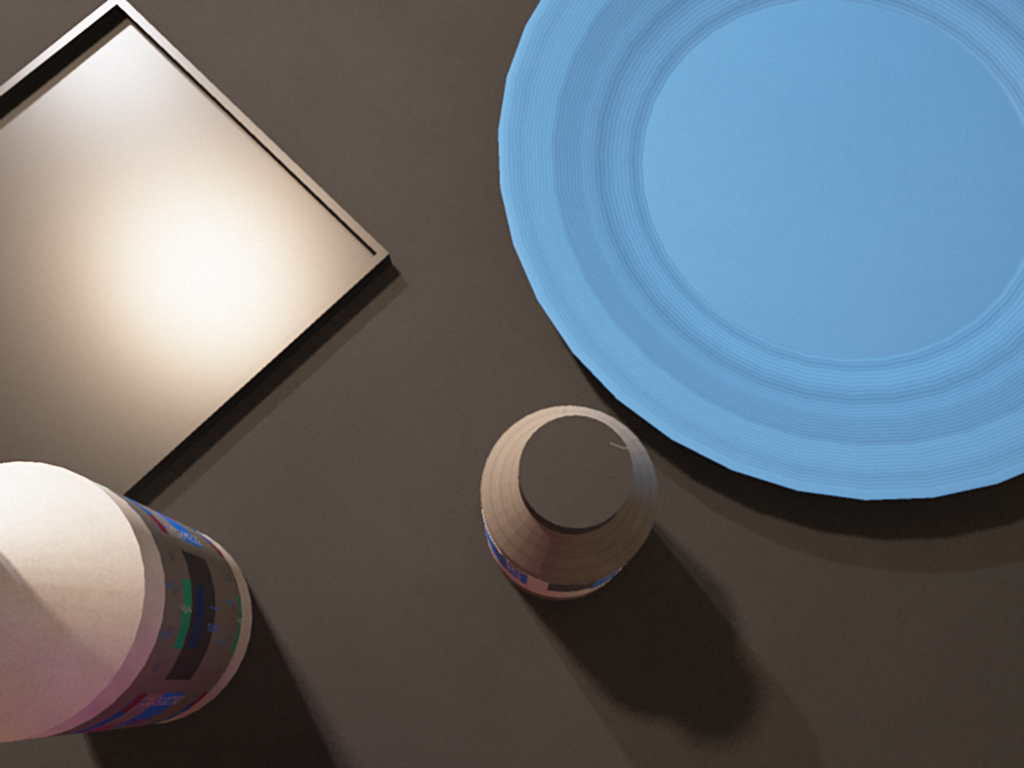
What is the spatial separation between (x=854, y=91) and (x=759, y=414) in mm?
142

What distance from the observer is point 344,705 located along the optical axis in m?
0.37

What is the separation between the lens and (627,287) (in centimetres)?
39.7

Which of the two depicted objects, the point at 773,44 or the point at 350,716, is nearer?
the point at 350,716

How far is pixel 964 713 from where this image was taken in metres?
0.37

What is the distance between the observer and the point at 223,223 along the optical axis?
0.41 meters

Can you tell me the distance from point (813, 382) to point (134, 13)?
29.9cm

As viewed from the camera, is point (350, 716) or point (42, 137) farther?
point (42, 137)

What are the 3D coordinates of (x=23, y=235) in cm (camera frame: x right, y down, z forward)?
(-18.6, -5.6, 41.1)

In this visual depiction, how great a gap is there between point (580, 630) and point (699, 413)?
86mm

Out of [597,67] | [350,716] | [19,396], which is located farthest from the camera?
[597,67]

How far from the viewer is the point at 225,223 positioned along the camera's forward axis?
413 millimetres

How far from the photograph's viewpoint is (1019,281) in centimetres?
40.4

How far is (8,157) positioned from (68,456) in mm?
123

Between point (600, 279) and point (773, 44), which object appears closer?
point (600, 279)

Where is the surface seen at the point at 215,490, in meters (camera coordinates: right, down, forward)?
(-0.106, 0.038, 0.388)

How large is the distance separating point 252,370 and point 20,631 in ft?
0.53

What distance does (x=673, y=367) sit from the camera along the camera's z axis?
1.265ft

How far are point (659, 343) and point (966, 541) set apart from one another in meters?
0.13

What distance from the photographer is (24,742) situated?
1.200 feet

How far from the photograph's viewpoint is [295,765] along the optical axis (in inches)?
14.32

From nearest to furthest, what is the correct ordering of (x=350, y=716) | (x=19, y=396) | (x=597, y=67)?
(x=350, y=716) → (x=19, y=396) → (x=597, y=67)

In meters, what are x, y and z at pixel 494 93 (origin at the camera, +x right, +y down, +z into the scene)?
(-0.007, -0.116, 0.431)
